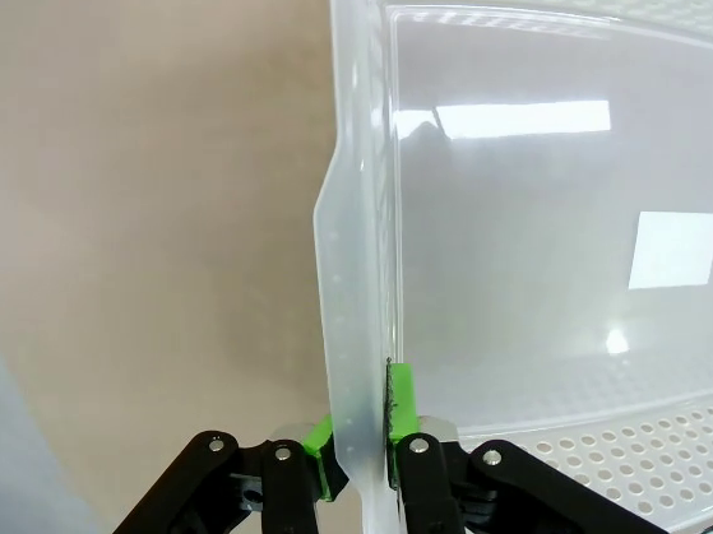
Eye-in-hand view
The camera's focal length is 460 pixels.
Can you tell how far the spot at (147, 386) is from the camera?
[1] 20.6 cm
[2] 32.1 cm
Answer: [1]
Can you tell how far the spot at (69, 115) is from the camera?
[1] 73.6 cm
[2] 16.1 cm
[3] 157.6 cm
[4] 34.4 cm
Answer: [2]
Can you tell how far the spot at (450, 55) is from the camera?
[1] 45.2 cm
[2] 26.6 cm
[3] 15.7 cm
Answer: [3]
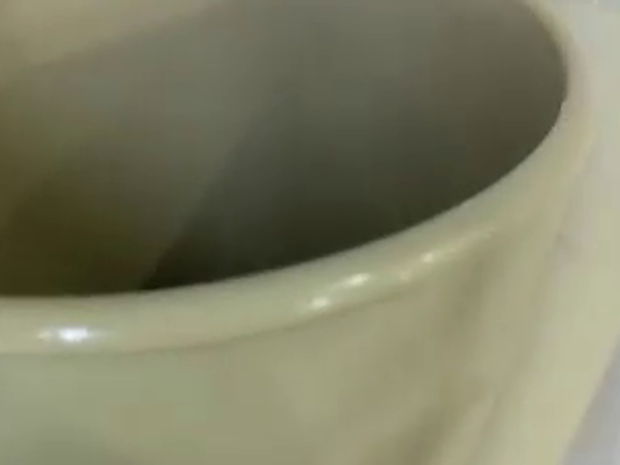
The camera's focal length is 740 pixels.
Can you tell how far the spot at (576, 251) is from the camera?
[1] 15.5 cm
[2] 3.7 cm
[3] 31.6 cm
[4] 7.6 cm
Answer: [1]
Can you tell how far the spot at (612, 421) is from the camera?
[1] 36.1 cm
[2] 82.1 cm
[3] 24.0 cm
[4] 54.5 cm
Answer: [3]
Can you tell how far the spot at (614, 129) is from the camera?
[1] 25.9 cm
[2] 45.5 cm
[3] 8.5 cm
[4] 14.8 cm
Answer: [4]
